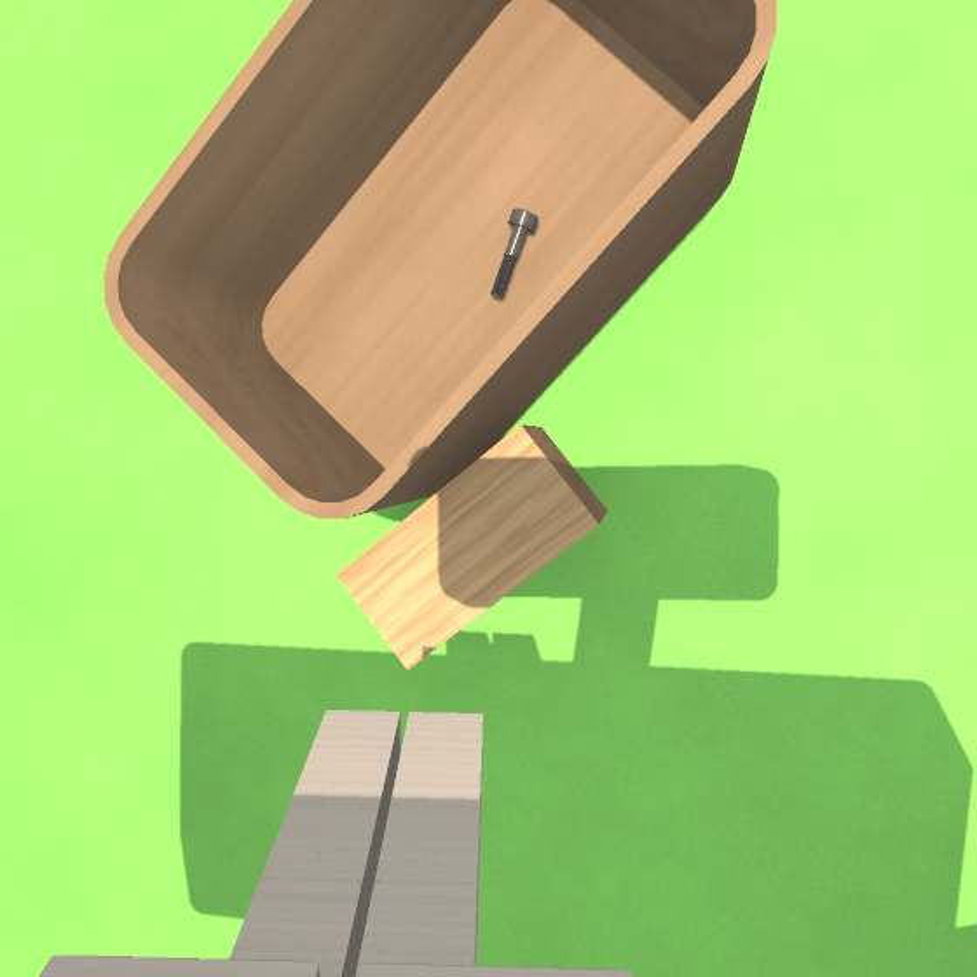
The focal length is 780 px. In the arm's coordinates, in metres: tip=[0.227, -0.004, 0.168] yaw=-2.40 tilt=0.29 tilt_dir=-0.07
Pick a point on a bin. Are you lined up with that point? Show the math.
Bin: pixel (402, 231)
Going straight down, the gripper lands at: (516, 620)
Offset right in the image: about -0.026 m
Offset up in the image: about 0.084 m
Image right, in the arm's axes = (cos(yaw), sin(yaw)) = (cos(-2.40), sin(-2.40)) = (-0.737, -0.675)
Image up, in the arm's axes = (-sin(yaw), cos(yaw)) = (0.675, -0.737)
Move = offset right * image right + offset up * image up = -0.026 * (-0.737, -0.675) + 0.084 * (0.675, -0.737) = (0.076, -0.044) m
New position = tip + move = (0.227, -0.004) + (0.076, -0.044) = (0.303, -0.048) m
Distance to move = sqrt(0.076^2 + (-0.044)^2) = 0.088 m
Lined up (within 0.02 m)? 0.088 >= 0.02, so no
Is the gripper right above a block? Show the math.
Block: pixel (471, 543)
Going straight down, the gripper lands at: (516, 620)
Offset right in the image: about -0.004 m
Offset up in the image: about 0.020 m
Image right, in the arm's axes = (cos(yaw), sin(yaw)) = (cos(-2.40), sin(-2.40)) = (-0.737, -0.675)
Image up, in the arm's axes = (-sin(yaw), cos(yaw)) = (0.675, -0.737)
Move = offset right * image right + offset up * image up = -0.004 * (-0.737, -0.675) + 0.020 * (0.675, -0.737) = (0.016, -0.012) m
New position = tip + move = (0.227, -0.004) + (0.016, -0.012) = (0.243, -0.016) m
Distance to move = sqrt(0.016^2 + (-0.012)^2) = 0.02000 m
Lined up (within 0.02 m)? 0.02000 >= 0.02, so no
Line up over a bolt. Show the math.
Bolt: pixel (513, 246)
Going straight down, the gripper lands at: (516, 620)
Offset right in the image: about -0.001 m
Offset up in the image: about 0.079 m
Image right, in the arm's axes = (cos(yaw), sin(yaw)) = (cos(-2.40), sin(-2.40)) = (-0.737, -0.675)
Image up, in the arm's axes = (-sin(yaw), cos(yaw)) = (0.675, -0.737)
Move = offset right * image right + offset up * image up = -0.001 * (-0.737, -0.675) + 0.079 * (0.675, -0.737) = (0.054, -0.058) m
New position = tip + move = (0.227, -0.004) + (0.054, -0.058) = (0.281, -0.062) m
Distance to move = sqrt(0.054^2 + (-0.058)^2) = 0.079 m
Lined up before moving (within 0.02 m)? 0.079 >= 0.02, so no
